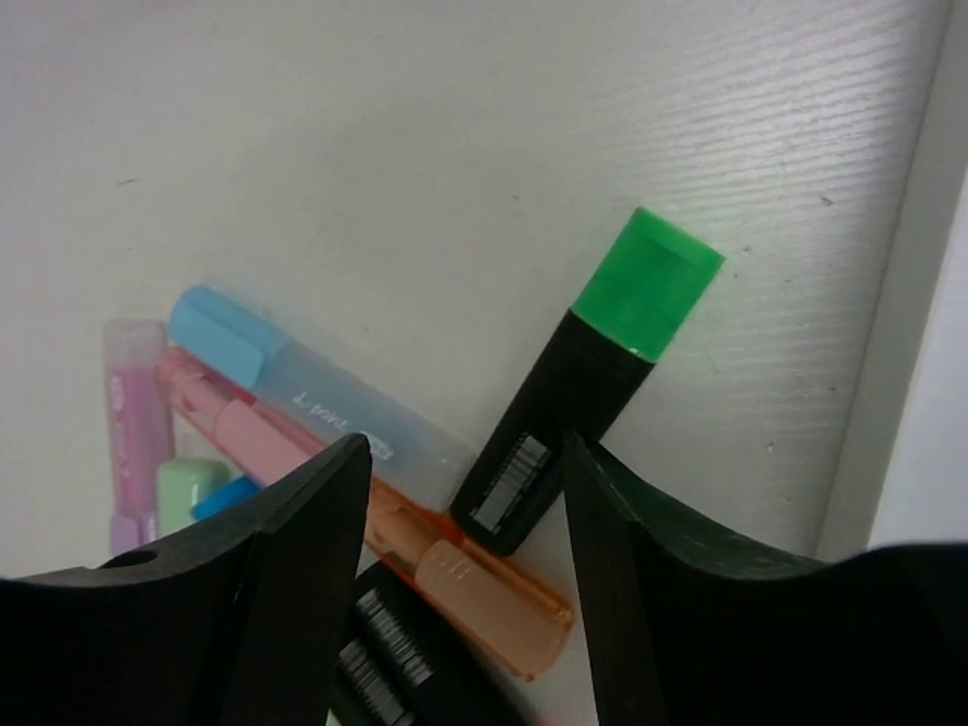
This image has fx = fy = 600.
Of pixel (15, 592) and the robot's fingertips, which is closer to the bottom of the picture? pixel (15, 592)
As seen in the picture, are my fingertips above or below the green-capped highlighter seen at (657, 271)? below
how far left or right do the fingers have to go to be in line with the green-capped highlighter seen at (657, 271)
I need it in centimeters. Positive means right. +4.8
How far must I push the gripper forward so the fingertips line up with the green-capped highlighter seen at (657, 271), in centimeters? 3.3
